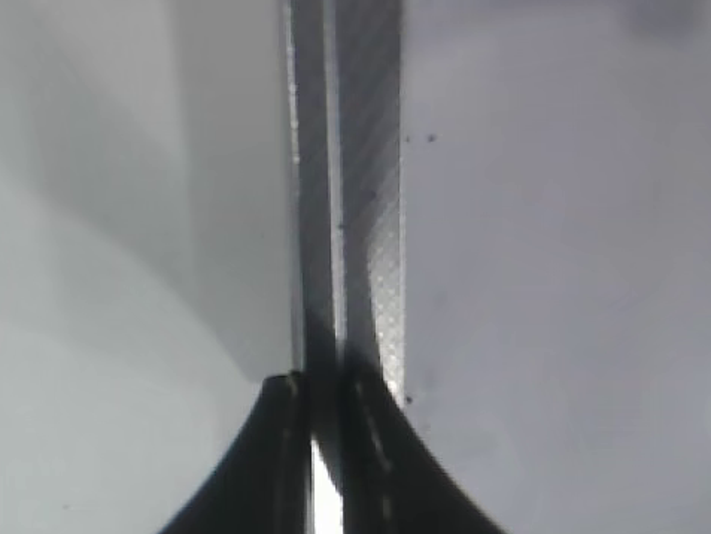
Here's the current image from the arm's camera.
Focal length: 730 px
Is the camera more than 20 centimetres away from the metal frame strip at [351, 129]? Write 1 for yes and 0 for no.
0
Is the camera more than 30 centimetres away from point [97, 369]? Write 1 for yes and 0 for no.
0
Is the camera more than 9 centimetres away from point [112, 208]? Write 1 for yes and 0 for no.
1
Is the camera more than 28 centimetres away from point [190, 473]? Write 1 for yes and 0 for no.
0
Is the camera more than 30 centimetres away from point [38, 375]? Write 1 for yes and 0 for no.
0
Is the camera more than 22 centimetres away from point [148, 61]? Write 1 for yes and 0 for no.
0
